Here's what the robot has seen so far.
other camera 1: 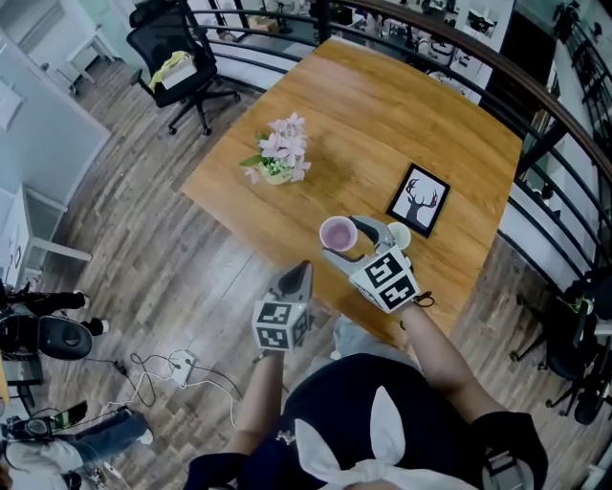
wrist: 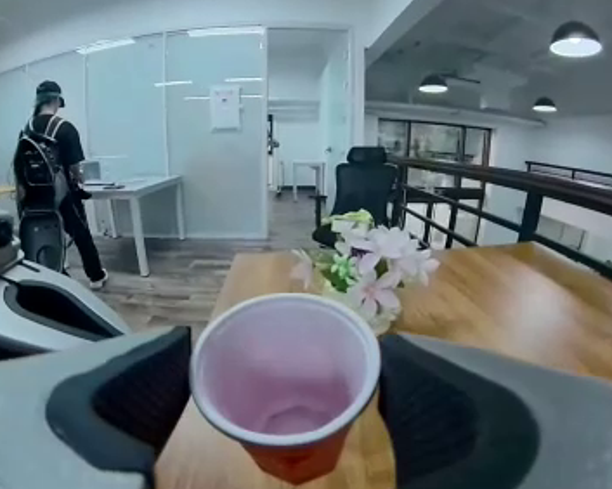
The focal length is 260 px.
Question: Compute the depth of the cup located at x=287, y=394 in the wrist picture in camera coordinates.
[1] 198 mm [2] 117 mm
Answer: [2]

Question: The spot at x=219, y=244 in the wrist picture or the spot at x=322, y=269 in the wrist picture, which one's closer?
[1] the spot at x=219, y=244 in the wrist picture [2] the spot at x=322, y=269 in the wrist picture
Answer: [2]

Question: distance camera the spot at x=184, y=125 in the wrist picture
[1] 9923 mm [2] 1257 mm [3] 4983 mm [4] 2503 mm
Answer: [4]

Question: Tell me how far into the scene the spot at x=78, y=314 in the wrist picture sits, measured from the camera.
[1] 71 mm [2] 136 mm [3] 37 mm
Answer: [2]

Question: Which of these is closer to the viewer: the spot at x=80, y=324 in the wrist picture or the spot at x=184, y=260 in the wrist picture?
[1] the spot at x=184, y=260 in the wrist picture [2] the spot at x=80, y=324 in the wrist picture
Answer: [2]

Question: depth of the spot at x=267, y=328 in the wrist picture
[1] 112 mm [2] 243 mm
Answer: [1]

